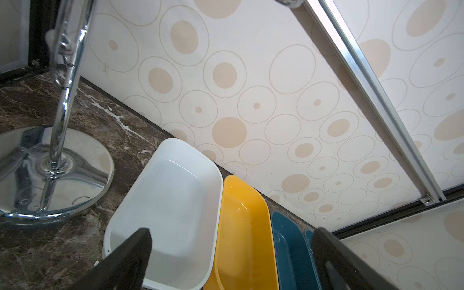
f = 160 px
In gripper-forward terms, how far away is the white tub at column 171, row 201 from the tips in inches? Use a full sentence.
Answer: Projected onto the approach axis, the distance from the fingertips to the white tub comes to 7.6 inches.
Tell me the sideways offset of the white tub relative to the end effector. Measure in inches. Use a full sentence.
Answer: The TCP must translate sideways to align with the white tub, by 4.9 inches left.
